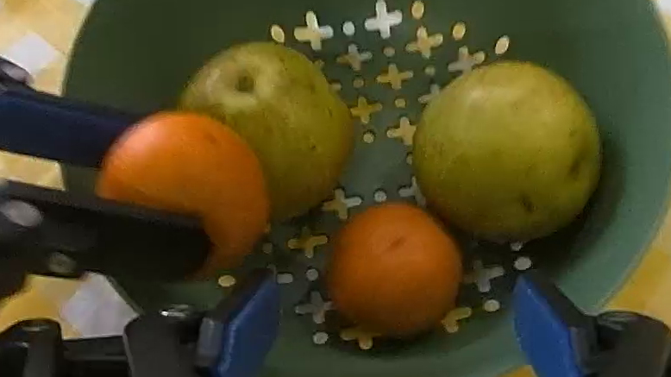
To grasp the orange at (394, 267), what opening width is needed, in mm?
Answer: 43 mm.
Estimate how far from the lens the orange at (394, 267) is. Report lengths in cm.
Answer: 20.4 cm.
